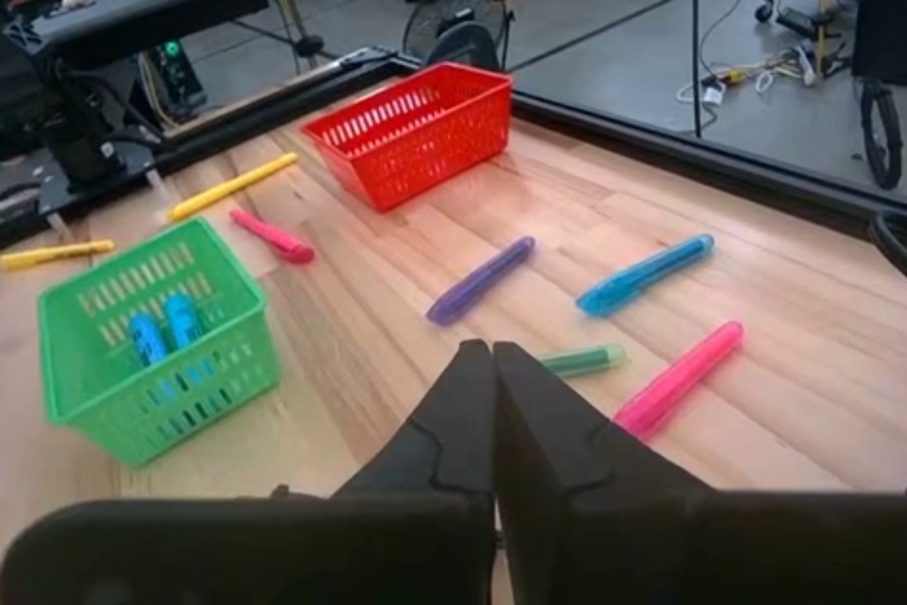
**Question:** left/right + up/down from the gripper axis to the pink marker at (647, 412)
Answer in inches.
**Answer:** The alignment correction needed for the pink marker at (647, 412) in the gripper frame is 3.2 inches to the right and 3.7 inches down.

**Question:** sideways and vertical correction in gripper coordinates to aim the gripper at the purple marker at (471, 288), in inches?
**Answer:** Go 0.5 inches to the right and 3.3 inches down.

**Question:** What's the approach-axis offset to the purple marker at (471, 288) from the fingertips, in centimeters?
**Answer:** Roughly 24.0 centimeters.

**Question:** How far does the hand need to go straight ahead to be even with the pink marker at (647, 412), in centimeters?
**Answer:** Close to 12.6 centimeters.

